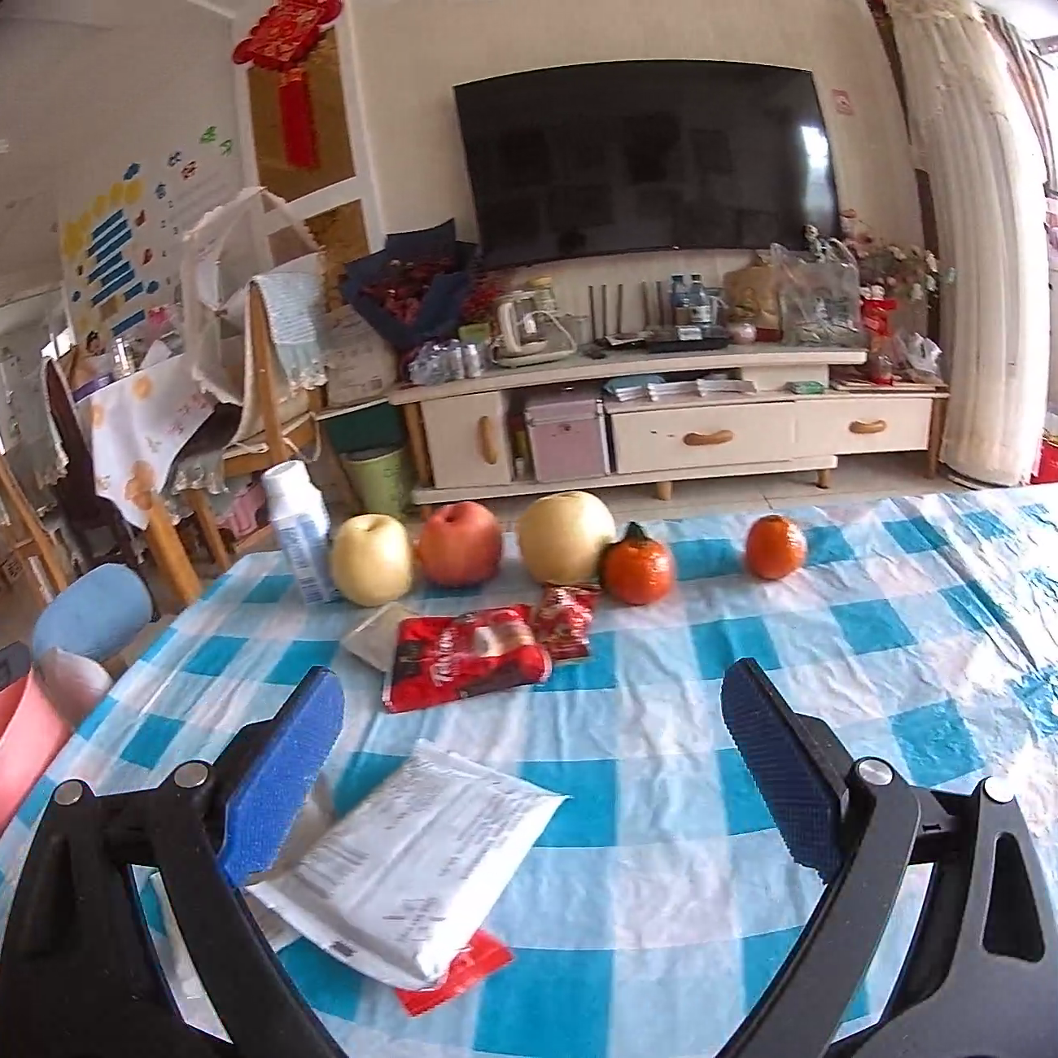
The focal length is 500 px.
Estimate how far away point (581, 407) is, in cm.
135.5
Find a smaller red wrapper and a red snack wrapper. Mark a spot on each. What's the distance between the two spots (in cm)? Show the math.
Smaller red wrapper: pixel (566, 623), depth: about 34.2 cm
Red snack wrapper: pixel (466, 660), depth: about 32.6 cm
Difference across the image: about 7.1 cm
Depth difference = 34.2 - 32.6 = 1.6 cm
Distance = sqrt(difference across the image^2 + depth difference^2) = sqrt(7.1^2 + 1.6^2) = 7.3 cm
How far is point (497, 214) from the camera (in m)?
1.352
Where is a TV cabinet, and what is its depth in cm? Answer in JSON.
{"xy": [645, 424], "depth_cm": 136.2}
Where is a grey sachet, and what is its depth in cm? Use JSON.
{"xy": [374, 637], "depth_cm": 37.7}
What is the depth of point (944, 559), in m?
0.336
